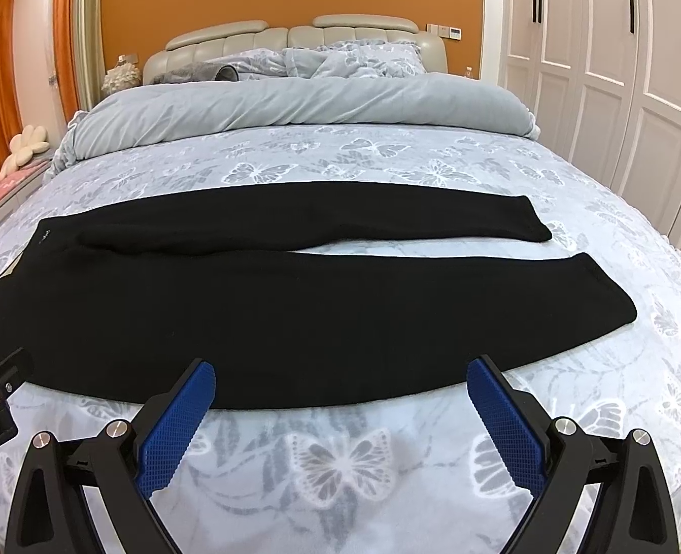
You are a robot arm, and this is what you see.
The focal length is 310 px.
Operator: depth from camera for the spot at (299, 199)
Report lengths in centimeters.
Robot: 42.7 centimeters
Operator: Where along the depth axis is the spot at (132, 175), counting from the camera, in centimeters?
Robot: 61.4 centimeters
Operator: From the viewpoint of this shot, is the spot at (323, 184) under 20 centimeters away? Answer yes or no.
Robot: no
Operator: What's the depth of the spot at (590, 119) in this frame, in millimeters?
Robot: 1068 millimeters
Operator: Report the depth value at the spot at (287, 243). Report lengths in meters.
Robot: 0.340 meters
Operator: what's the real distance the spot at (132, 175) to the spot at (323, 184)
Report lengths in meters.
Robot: 0.510 meters
